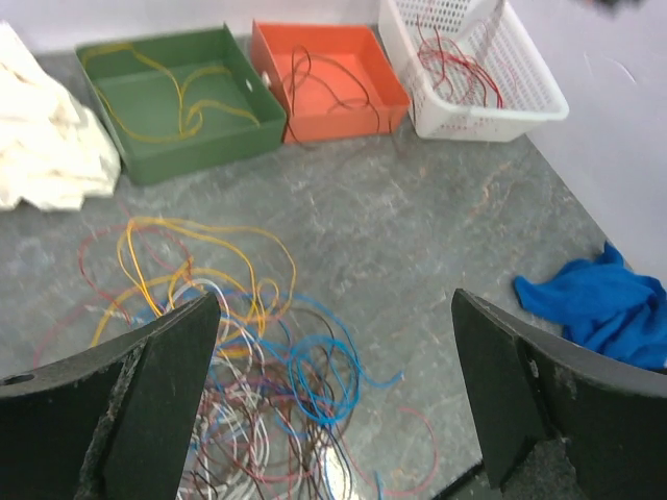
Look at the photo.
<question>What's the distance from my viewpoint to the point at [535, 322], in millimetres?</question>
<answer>563 mm.</answer>
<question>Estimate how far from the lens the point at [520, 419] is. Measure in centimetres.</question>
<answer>9.5 cm.</answer>
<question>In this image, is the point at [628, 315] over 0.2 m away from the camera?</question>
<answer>Yes.</answer>
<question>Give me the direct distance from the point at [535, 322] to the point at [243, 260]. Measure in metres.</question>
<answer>0.403 m.</answer>
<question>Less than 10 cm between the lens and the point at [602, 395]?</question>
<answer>Yes.</answer>
